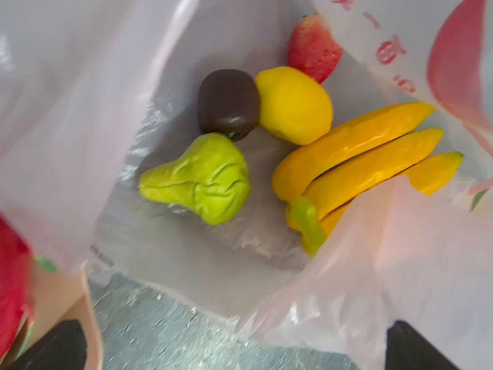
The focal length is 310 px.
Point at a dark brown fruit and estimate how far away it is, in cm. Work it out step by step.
Pixel: (227, 103)
Edges: (196, 105), (260, 105)
Span in pixels = 260 - 196 = 64 px
Actual span ≈ 5.5 cm
Depth = focal length * actual span / span in pixels = 310 * 5.5 / 64 = 26.6 cm
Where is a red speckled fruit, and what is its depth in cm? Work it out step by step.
Pixel: (315, 48)
Edges: (291, 34), (339, 61)
Span in pixels = sqrt((339 - 291)^2 + (61 - 34)^2) = 55 px
Actual span ≈ 5.7 cm
Depth = focal length * actual span / span in pixels = 310 * 5.7 / 55 = 32.1 cm
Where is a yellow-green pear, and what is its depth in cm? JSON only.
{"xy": [204, 182], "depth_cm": 23.5}
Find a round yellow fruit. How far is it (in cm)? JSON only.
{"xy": [293, 105], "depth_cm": 28.5}
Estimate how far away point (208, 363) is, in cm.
27.5
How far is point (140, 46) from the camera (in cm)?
7.3
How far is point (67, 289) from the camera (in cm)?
19.8
